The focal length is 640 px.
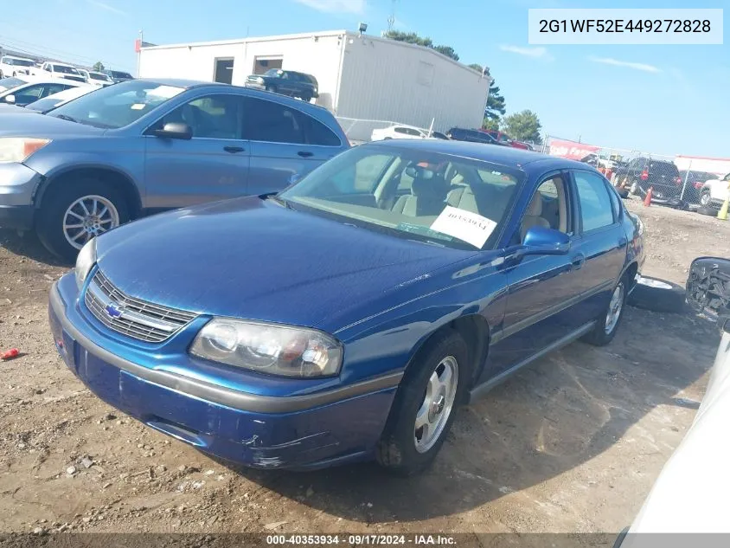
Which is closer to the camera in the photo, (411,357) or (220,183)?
(411,357)

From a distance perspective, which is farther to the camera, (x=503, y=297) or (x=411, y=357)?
(x=503, y=297)

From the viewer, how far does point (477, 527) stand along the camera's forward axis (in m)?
2.85

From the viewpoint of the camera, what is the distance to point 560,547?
9.37 ft

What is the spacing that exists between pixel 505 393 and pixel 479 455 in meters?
0.97

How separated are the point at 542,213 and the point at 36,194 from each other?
3.98m

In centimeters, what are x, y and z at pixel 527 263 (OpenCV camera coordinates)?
(93, -6, 368)

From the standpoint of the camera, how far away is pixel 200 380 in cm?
244

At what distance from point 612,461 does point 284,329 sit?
7.58ft

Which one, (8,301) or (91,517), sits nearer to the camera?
(91,517)

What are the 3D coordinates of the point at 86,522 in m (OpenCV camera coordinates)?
(-1.09, 0.98, 2.53)

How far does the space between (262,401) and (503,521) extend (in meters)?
1.33

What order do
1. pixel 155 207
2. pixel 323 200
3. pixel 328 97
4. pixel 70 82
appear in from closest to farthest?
1. pixel 323 200
2. pixel 155 207
3. pixel 70 82
4. pixel 328 97

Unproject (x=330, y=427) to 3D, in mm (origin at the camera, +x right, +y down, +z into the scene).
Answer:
(-134, 599, 2514)

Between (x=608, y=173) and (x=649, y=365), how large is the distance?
18609 mm

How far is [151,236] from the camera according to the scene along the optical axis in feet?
10.5

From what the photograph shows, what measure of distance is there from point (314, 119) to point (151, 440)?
15.6ft

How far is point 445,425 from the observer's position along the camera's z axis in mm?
3275

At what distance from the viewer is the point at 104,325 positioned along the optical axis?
9.06ft

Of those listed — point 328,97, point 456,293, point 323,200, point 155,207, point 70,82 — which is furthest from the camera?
point 328,97

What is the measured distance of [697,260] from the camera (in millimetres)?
6568

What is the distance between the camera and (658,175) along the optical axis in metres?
20.7

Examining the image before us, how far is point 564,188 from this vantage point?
4433 mm
